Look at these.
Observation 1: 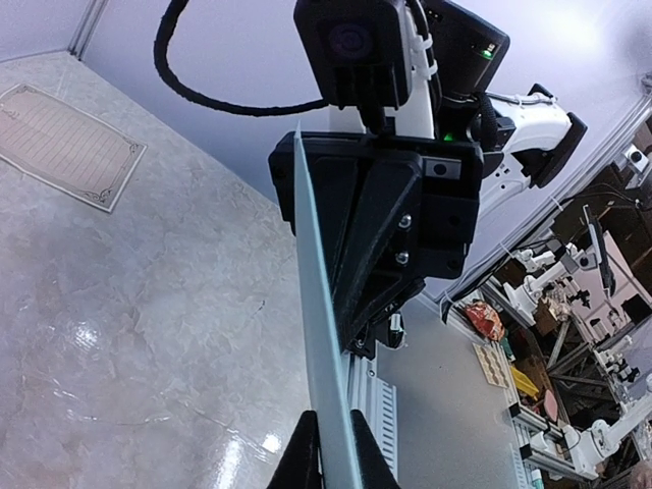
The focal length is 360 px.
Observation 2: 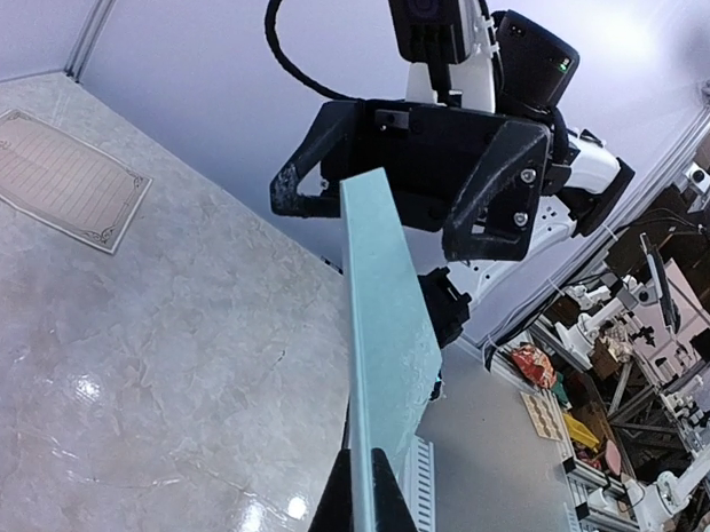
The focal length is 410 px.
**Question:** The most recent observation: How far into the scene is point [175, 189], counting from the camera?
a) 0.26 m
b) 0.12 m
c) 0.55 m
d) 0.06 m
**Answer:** c) 0.55 m

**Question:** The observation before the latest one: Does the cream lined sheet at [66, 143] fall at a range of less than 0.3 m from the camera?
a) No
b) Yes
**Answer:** a) No

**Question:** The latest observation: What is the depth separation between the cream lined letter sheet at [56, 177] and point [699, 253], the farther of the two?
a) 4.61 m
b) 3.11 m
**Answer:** b) 3.11 m

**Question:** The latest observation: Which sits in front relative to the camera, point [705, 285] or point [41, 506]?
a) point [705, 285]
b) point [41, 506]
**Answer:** b) point [41, 506]

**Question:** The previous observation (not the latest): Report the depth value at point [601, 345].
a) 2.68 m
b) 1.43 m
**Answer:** a) 2.68 m

